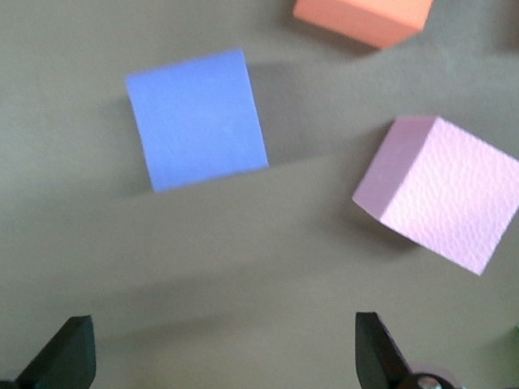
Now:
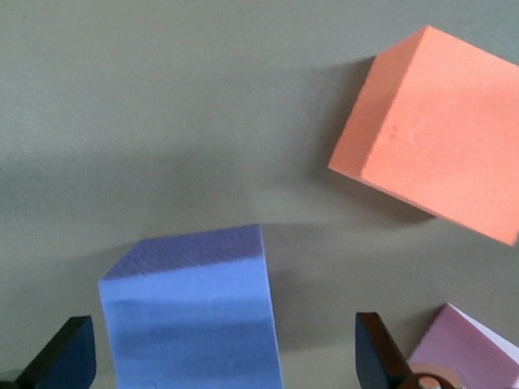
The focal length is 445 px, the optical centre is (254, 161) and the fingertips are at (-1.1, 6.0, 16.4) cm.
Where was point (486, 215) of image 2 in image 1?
[399, 6]
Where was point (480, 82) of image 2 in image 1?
out of view
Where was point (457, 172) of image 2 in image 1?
out of view
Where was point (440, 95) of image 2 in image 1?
out of view
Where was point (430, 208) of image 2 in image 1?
[359, 6]
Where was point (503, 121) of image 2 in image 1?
out of view
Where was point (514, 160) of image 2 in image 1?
out of view
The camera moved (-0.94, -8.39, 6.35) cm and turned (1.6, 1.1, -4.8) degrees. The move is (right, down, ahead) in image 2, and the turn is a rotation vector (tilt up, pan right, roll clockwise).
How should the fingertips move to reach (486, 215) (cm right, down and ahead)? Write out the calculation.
Same point in image 1: (399, 6)
Lens distortion: small
Without the rotation = (399, 6) rotated by (-1.6, -1.1, 4.8) degrees = (400, 33)
Parallax in y = 33 - 215 = -182 px
Pixels from centre = 33 - 161 = -128 px
Depth = (focal length × move down - pixels from centre × move ahead) / parallax = (445 × (-8.39) - (-128) × 6.35) / (-182) = (-3733.55 - (-812.8)) / (-182) = -2920.75 / (-182) = 16.0 cm
Right of the camera = (x - centre x) × depth / focal length = (486 - 254) × 16.0 / 445 = 8.3 cm
Down from the camera = (y - centre y) × depth / focal length = (215 - 161) × 16.0 / 445 = 1.9 cm
From the fingertips = (right, down, depth) - fingertips = (8.3, 1.9, 16.0) - (-1.1, 6.0, 16.4) = (9.4, -4.1, -0.4) cm
Would closing now pinch that exact spot? no
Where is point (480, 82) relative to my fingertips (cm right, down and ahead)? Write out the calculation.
Same point in image 1: out of view, so can't triangulate
Estimated depth ≈ 15.5 cm
Right of the camera = (x - centre x) × depth / focal length = (480 - 254) × 15.5 / 445 = 7.9 cm
Down from the camera = (y - centre y) × depth / focal length = (82 - 161) × 15.5 / 445 = -2.8 cm
From the fingertips = (right, down, depth) - fingertips = (7.9, -2.8, 15.5) - (-1.1, 6.0, 16.4) = (9.0, -8.8, -0.9) cm
Would closing now pinch that exact spot? no
